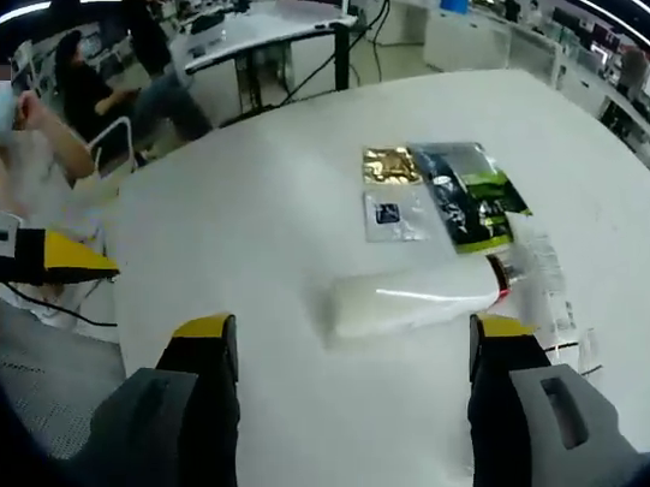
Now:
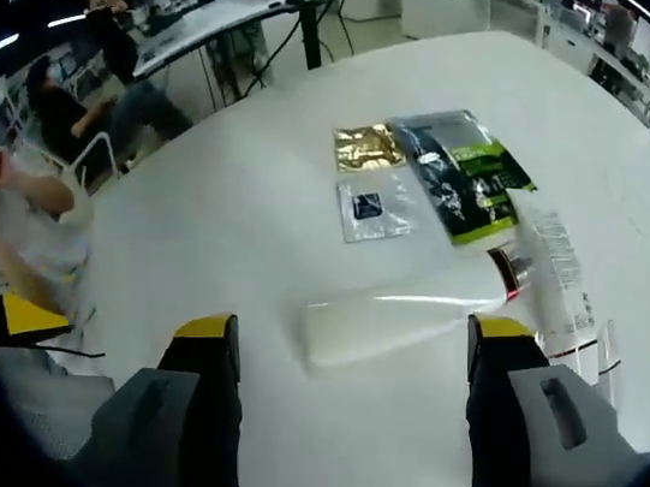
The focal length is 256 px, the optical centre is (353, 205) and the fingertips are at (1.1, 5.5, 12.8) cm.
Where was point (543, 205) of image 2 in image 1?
[536, 228]
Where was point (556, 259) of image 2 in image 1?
[544, 271]
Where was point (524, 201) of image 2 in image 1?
[520, 223]
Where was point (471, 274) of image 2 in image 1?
[471, 273]
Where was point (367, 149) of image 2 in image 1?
[389, 167]
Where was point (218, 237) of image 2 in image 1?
[246, 227]
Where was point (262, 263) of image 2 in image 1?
[289, 252]
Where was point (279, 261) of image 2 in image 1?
[306, 251]
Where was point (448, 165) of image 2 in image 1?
[458, 187]
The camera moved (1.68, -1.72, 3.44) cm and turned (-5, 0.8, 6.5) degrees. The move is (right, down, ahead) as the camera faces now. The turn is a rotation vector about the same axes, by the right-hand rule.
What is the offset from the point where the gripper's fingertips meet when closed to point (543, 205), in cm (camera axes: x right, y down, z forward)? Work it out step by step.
In image 1: (536, 228)
Lens distortion: large, but it mostly cancels out here
Without the rotation = (536, 228) rotated by (5, -0.8, -6.5) degrees = (531, 185)
Parallax in y = 185 − 205 = -20 px
Pixels from centre = 185 − 205 = -20 px
Depth = (focal length × move down − pixels from centre × move ahead) / parallax = (256 × (-1.72) − (-20) × 3.44) / (-20) = (-440.32 − (-68.8)) / (-20) = -371.52 / (-20) = 18.6 cm
Right of the camera ≈ 17.4 cm
Down from the camera ≈ -0.1 cm
From the fingertips = (right, down, depth) − fingertips = (17.4, -0.1, 18.6) − (1.1, 5.5, 12.8) = (16.3, -5.6, 5.8) cm
Would closing now pinch that exact spot? no
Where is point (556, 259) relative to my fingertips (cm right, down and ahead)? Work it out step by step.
In image 1: (544, 271)
Lens distortion: too large to triangulate
Estimated depth ≈ 14.8 cm
Right of the camera ≈ 15.8 cm
Down from the camera ≈ 4.1 cm
From the fingertips = (right, down, depth) − fingertips = (15.8, 4.1, 14.8) − (1.1, 5.5, 12.8) = (14.7, -1.4, 2.0) cm
Would closing now pinch that exact spot? no
